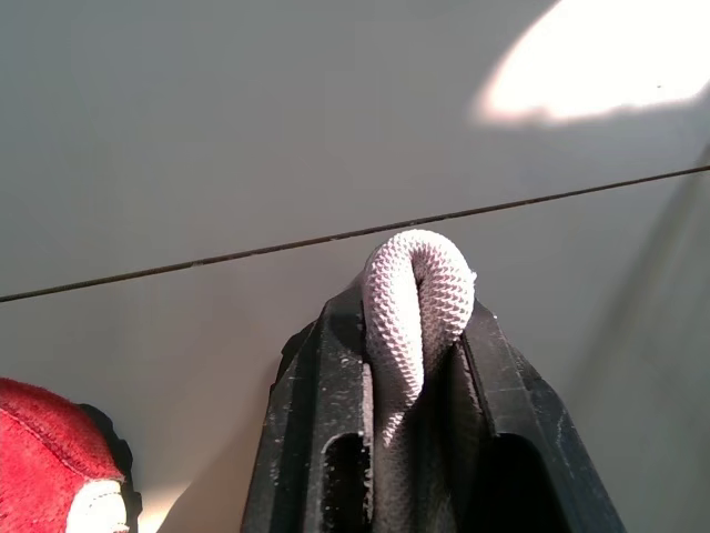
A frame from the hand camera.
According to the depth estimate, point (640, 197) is 14 cm from the camera.
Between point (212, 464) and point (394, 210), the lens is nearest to point (212, 464).
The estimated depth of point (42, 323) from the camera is 10 cm.
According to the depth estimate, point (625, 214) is 14 cm from the camera.
